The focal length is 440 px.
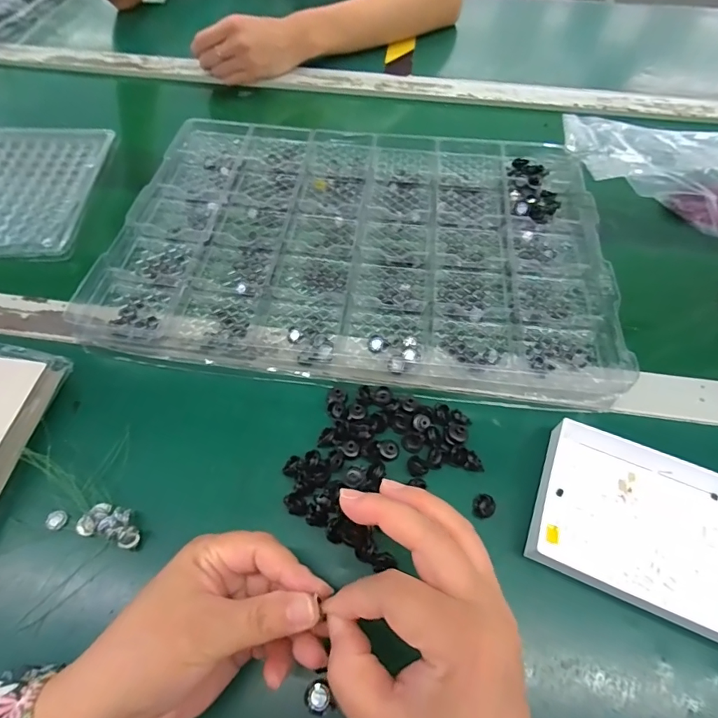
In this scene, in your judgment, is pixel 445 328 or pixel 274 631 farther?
pixel 445 328

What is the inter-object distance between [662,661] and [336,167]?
1.677 ft

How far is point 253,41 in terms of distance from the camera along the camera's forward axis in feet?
1.90

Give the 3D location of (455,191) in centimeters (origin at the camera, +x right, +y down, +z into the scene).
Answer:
(10.5, -18.3, 48.0)

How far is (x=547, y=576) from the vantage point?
29.0 cm

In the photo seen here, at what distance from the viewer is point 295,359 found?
363mm

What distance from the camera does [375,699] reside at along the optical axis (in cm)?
17.0

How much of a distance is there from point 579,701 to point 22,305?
20.68 inches

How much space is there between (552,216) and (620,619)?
0.35 m

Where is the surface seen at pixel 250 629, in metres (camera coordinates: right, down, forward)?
(-0.049, 0.121, 0.197)

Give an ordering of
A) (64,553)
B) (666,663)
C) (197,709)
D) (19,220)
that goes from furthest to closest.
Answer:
1. (19,220)
2. (64,553)
3. (666,663)
4. (197,709)

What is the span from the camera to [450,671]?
16.2 cm

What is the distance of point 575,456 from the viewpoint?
1.077 ft

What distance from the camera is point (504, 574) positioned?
0.29 metres

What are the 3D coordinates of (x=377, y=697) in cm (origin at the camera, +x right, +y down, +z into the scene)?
(0.7, 13.1, 17.0)

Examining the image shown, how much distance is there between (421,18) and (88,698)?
85.3 centimetres

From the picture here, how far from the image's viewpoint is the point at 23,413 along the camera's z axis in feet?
1.05

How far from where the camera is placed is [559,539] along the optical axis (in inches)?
11.75

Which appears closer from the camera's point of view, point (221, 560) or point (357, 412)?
point (221, 560)

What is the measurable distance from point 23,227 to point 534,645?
0.58m

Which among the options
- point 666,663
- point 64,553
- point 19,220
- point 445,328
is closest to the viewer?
point 666,663

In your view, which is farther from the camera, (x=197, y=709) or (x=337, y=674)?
(x=197, y=709)

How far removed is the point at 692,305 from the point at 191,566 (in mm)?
546
